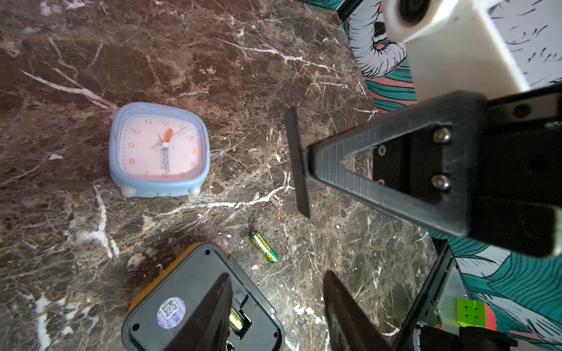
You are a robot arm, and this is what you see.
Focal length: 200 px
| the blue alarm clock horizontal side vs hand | left |
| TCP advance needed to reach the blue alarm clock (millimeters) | 133 |
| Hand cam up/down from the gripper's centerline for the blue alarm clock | up |
